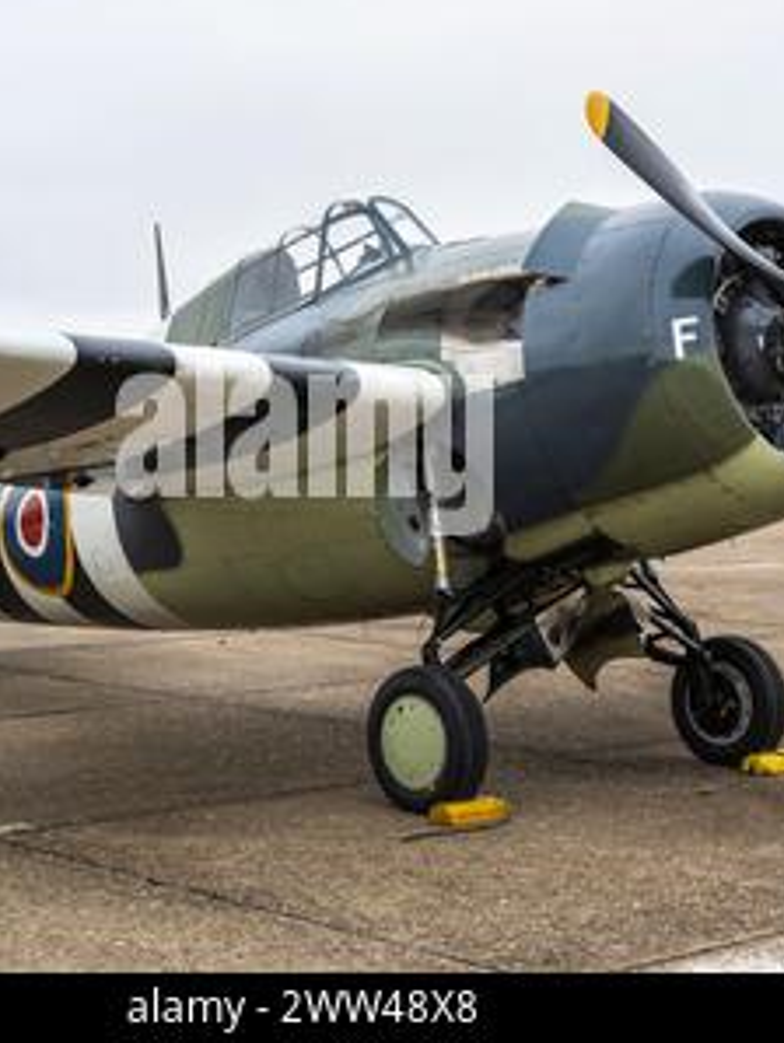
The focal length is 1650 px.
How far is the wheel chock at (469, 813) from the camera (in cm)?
602.3
